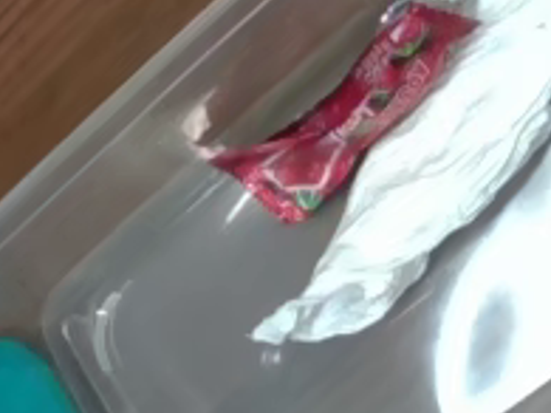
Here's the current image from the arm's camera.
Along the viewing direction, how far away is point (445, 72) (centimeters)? 36.7 cm
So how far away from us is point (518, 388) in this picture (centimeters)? 37.5 cm
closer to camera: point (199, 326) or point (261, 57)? Point (261, 57)
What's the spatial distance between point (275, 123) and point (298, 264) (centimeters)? 6.5 cm
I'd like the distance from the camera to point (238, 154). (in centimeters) 40.1 cm
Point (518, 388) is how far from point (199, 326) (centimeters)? 15.3 cm
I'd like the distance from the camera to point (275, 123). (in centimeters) 42.3 cm
